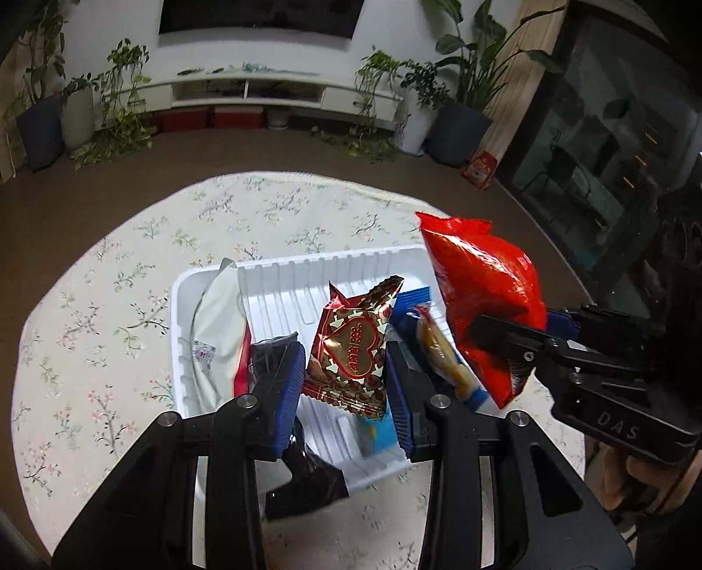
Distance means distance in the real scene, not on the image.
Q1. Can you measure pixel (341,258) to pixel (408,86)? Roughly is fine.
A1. Straight line: 208 centimeters.

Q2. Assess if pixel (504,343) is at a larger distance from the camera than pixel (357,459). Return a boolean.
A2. false

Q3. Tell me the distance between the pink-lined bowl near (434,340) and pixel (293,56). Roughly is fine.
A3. No pink-lined bowl in view, so I can't say.

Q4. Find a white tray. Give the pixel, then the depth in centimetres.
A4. (303,272), 26 centimeters

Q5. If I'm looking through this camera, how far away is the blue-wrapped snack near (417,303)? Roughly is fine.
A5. I'd say 26 centimeters.

